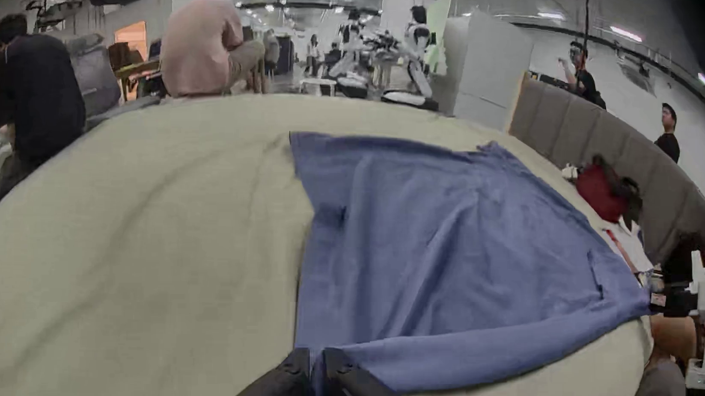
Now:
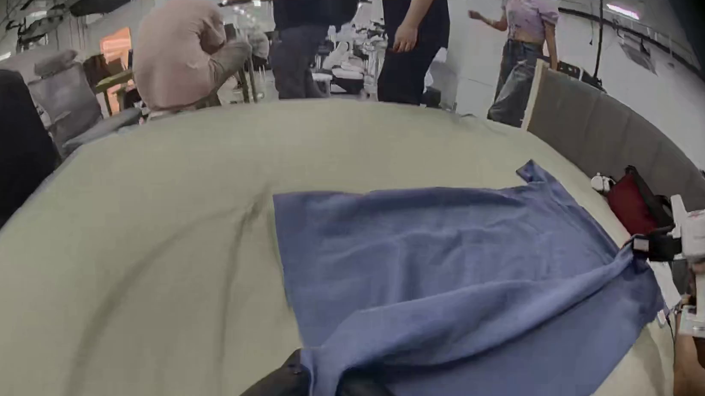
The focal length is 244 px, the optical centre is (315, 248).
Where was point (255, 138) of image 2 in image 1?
[273, 111]
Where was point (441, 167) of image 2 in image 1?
[411, 136]
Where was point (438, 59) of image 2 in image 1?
[438, 73]
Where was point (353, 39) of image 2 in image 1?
[359, 50]
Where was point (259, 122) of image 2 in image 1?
[275, 104]
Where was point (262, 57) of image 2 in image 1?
[272, 61]
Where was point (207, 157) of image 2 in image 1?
[237, 119]
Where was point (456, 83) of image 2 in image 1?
[454, 96]
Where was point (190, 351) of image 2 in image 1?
[234, 186]
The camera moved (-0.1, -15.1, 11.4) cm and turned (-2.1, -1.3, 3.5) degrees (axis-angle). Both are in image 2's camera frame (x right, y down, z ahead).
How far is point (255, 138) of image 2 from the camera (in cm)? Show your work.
Match in image 1: (273, 111)
Lens distortion: too large to triangulate
Estimated depth ≈ 43.9 cm
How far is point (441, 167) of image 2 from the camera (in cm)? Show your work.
Match in image 1: (411, 136)
Lens distortion: too large to triangulate
Estimated depth ≈ 36.7 cm
